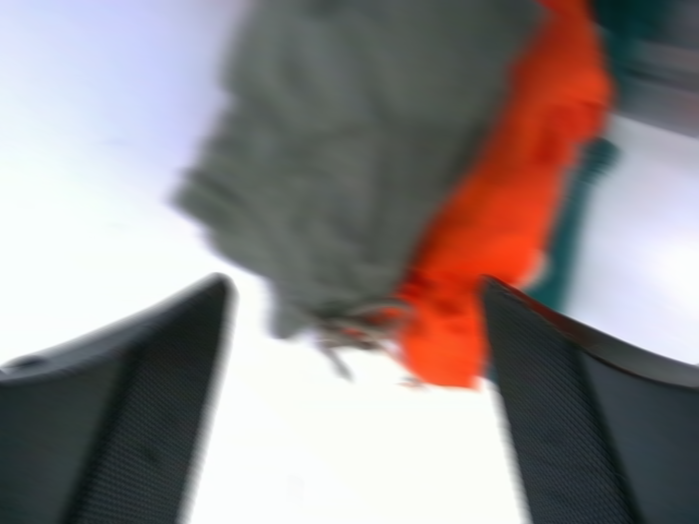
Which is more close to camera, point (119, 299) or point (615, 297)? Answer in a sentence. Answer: Between point (119, 299) and point (615, 297), the one that comes first in depth is point (615, 297).
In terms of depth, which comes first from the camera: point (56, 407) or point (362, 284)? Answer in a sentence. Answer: When point (56, 407) and point (362, 284) are compared by distance to the camera, the closer is point (56, 407).
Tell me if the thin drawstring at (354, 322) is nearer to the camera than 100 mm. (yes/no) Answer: No
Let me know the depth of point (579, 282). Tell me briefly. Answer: The picture puts point (579, 282) at a depth of 302 mm.
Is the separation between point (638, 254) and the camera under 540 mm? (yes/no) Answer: Yes
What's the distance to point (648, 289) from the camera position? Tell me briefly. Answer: Along the camera's viewing axis, point (648, 289) is 267 mm out.
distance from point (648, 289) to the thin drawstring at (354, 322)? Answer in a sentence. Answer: distance from point (648, 289) to the thin drawstring at (354, 322) is roughly 186 mm
